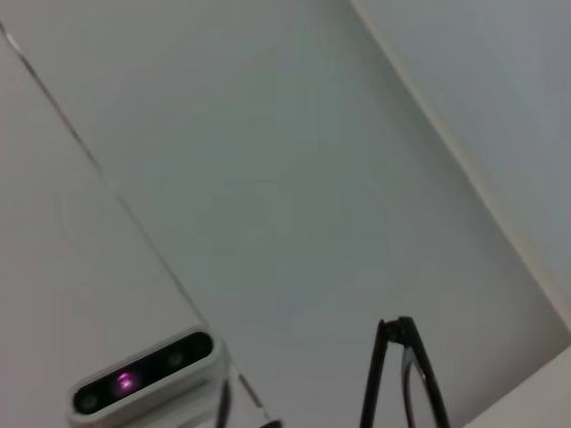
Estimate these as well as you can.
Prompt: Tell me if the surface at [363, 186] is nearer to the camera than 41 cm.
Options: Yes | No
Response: No

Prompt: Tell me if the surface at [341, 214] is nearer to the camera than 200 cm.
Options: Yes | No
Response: Yes

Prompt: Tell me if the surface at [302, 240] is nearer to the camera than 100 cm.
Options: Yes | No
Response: Yes

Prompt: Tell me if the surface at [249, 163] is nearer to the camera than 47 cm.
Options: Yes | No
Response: No

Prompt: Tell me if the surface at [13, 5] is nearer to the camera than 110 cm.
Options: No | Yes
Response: Yes

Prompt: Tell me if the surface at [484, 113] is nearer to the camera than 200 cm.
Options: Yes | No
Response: Yes

